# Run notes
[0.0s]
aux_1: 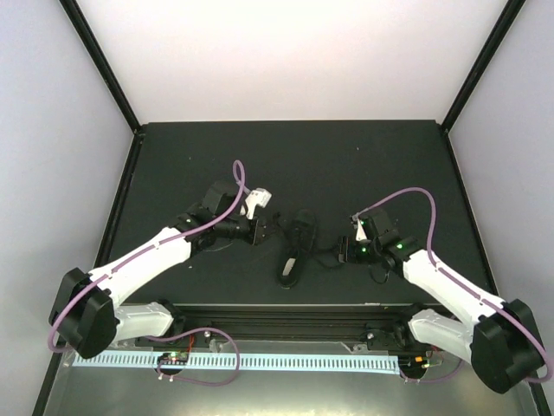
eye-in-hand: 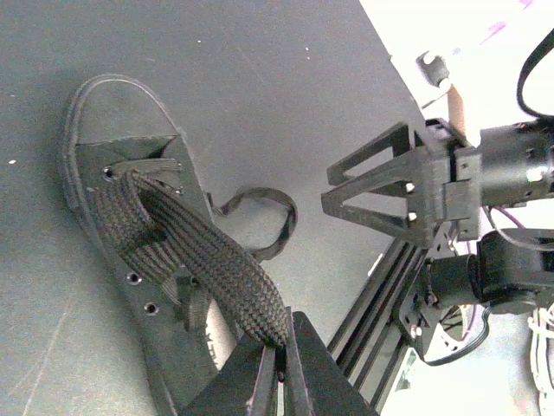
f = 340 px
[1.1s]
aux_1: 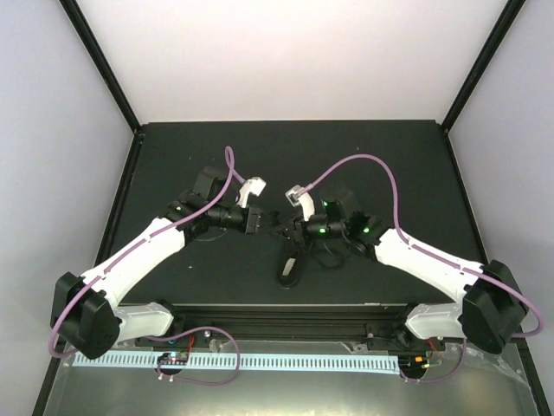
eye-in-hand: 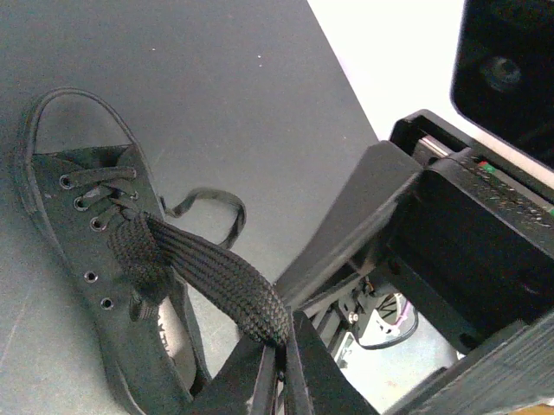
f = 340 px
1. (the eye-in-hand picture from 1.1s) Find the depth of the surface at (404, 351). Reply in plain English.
Maybe 551 mm.
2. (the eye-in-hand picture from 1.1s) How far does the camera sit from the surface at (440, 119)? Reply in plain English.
The depth is 123 mm.
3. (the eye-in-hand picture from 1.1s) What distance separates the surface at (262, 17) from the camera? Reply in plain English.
Depth: 478 mm.
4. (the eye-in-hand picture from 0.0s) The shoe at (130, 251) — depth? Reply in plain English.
97 mm from the camera.
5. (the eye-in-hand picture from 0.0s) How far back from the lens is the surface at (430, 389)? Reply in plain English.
Roughly 408 mm.
